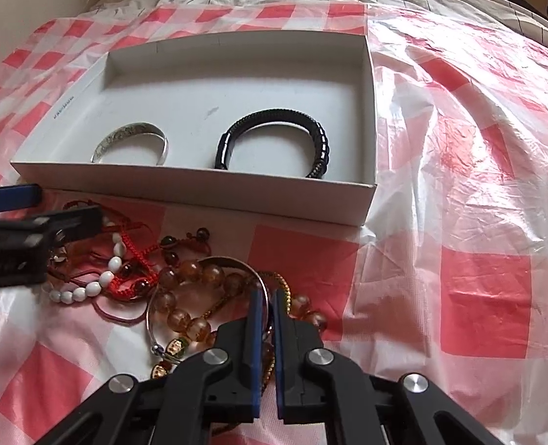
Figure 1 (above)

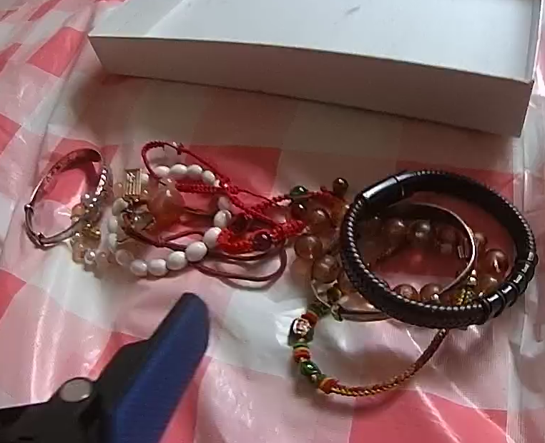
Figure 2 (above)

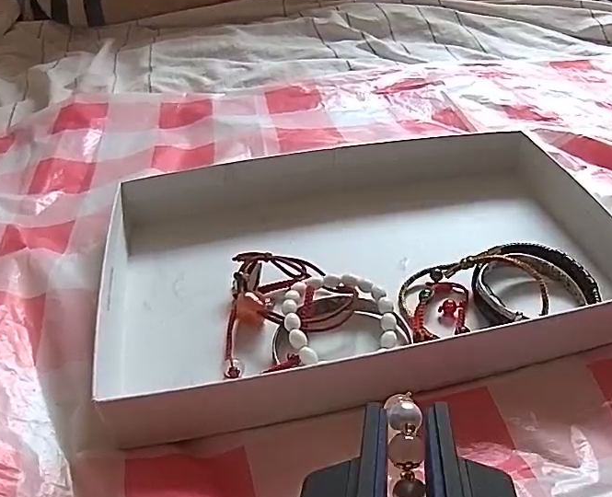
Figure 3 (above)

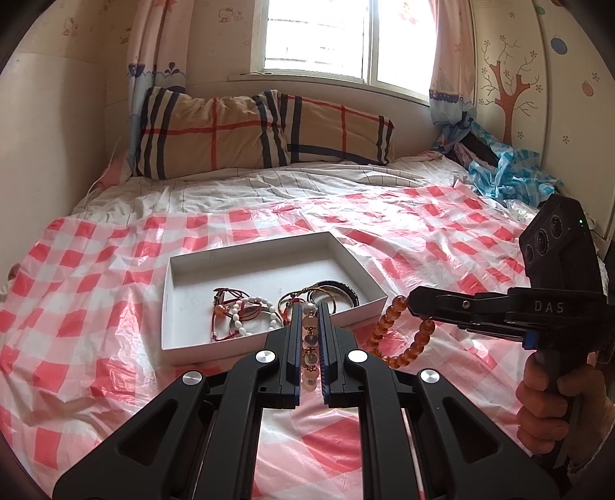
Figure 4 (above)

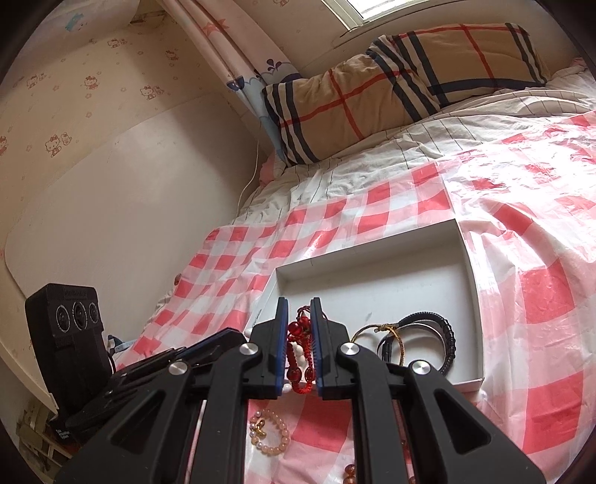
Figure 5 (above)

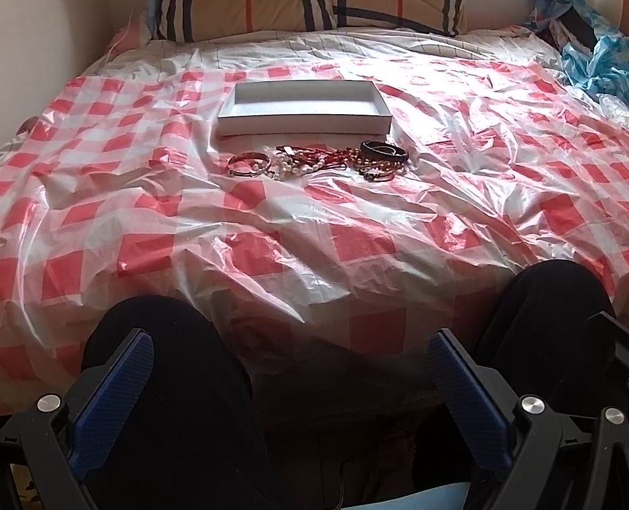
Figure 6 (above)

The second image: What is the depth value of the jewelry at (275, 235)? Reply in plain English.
The distance between the lens and the jewelry at (275, 235) is 19.2 cm.
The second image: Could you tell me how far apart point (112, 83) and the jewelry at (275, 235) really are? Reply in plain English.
The segment joining point (112, 83) and the jewelry at (275, 235) has a length of 19.5 cm.
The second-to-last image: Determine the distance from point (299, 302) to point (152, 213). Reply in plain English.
A string stretched from point (299, 302) to point (152, 213) would measure 71.7 cm.
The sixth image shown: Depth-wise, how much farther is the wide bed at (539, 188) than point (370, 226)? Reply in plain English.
How much farther the wide bed at (539, 188) is than point (370, 226) from the camera: 7.7 cm.
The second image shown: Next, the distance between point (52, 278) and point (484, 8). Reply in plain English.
The distance from point (52, 278) to point (484, 8) is 30.6 cm.
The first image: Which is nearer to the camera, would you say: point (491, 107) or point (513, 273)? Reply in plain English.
Between point (491, 107) and point (513, 273), the one more in the foreground is point (513, 273).
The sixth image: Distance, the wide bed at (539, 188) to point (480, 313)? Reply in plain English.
The straight-line distance between the wide bed at (539, 188) and point (480, 313) is 24.1 cm.
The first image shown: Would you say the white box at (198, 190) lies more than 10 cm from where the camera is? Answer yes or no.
yes
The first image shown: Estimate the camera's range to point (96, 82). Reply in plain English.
The z-distance from the camera to point (96, 82) is 27.5 cm.
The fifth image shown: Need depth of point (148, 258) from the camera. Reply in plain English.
Measured from the camera, point (148, 258) is 70.1 cm away.
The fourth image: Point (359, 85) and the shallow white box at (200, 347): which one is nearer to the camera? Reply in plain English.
Weighing point (359, 85) against the shallow white box at (200, 347) for camera distance, the nearer is the shallow white box at (200, 347).
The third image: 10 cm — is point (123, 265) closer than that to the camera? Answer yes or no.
no
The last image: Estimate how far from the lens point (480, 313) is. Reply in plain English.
Point (480, 313) has a depth from the camera of 33.8 cm.
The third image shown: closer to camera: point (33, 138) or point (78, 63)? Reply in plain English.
Between point (78, 63) and point (33, 138), the nearer to the camera turns out to be point (33, 138).
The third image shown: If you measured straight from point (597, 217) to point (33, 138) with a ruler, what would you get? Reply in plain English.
The straight-line distance between point (597, 217) and point (33, 138) is 51.6 cm.
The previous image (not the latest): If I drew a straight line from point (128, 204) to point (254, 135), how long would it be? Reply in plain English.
From point (128, 204) to point (254, 135) it is 79.2 cm.
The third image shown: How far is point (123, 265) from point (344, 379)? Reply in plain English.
As the crow flies, point (123, 265) to point (344, 379) is 17.0 cm.
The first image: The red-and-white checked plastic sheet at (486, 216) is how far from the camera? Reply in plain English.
The distance between the lens and the red-and-white checked plastic sheet at (486, 216) is 14.1 cm.
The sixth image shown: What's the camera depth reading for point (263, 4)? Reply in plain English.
Along the camera's viewing axis, point (263, 4) is 92.3 cm out.
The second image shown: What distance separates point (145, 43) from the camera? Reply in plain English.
Seen from the camera, point (145, 43) lies at a depth of 25.6 cm.
